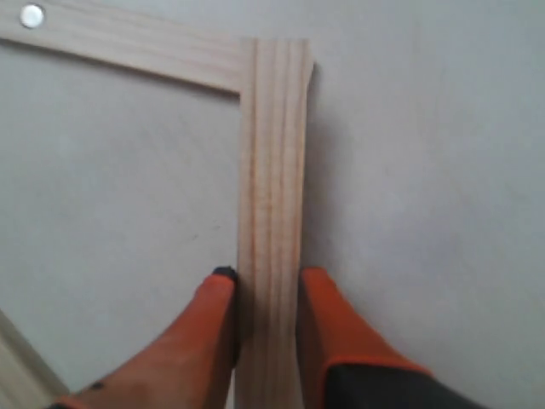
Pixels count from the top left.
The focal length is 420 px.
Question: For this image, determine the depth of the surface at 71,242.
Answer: Approximately 0.150 m.

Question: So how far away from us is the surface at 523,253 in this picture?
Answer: Approximately 0.146 m.

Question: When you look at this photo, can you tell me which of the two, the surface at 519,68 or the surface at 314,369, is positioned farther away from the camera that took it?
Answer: The surface at 519,68.

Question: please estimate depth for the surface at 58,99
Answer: Approximately 0.149 m.

